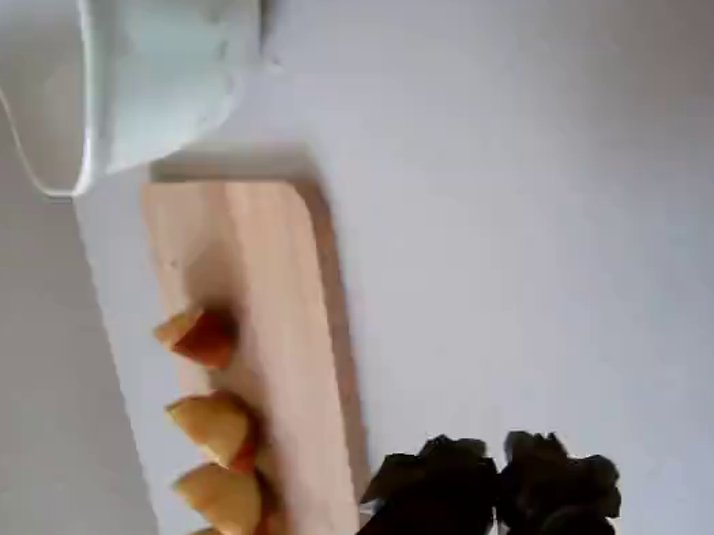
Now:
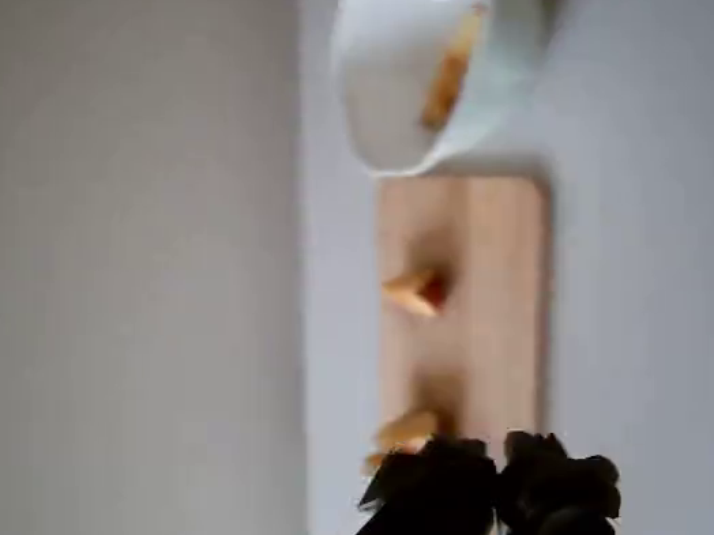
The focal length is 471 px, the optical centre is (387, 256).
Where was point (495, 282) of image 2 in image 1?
[278, 317]
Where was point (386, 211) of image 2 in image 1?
[155, 228]
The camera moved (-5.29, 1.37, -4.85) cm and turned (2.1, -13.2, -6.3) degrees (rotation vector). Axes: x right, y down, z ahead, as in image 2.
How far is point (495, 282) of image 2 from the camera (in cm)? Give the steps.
Same point in image 1: (278, 317)
Lens distortion: small
With the camera's turn undone = (278, 317) rotated by (-2.1, 13.2, 6.3) degrees = (381, 327)
Shift in x = 381 - 495 = -114 px
Pixels from centre = 381 - 387 = -6 px
Depth = (focal length * move right - pixels from centre * move ahead) / shift = (471 * (-5.29) - (-6) * (-4.85)) / (-114) = (-2491.59 - 29.1) / (-114) = -2520.69 / (-114) = 22.1 cm
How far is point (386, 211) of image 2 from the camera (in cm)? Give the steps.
Same point in image 1: (155, 228)
Lens distortion: small
With the camera's turn undone = (155, 228) rotated by (-2.1, 13.2, 6.3) degrees = (281, 229)
Shift in x = 281 - 386 = -105 px
Pixels from centre = 281 - 387 = -106 px
Depth = (focal length * move right - pixels from centre * move ahead) / shift = (471 * (-5.29) - (-106) * (-4.85)) / (-105) = (-2491.59 - 514.1) / (-105) = -3005.69 / (-105) = 28.6 cm
